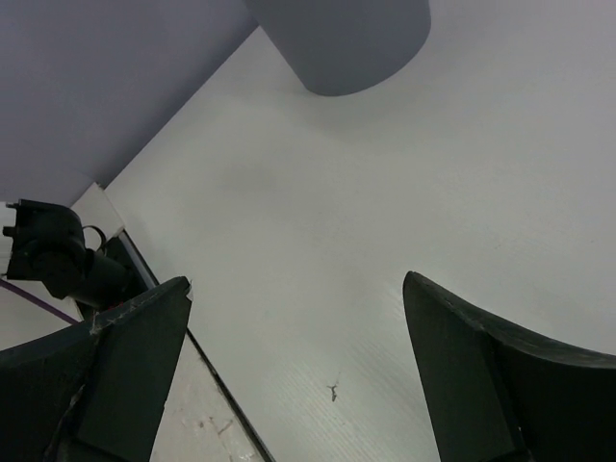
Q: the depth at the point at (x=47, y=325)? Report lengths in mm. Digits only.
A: 545
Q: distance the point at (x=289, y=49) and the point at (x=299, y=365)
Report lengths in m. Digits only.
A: 0.360
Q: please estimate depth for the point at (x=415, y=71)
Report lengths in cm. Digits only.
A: 45.1
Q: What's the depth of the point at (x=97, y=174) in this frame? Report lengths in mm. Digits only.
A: 700
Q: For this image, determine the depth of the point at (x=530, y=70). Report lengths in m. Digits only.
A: 0.373
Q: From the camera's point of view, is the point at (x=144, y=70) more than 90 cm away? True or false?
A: False
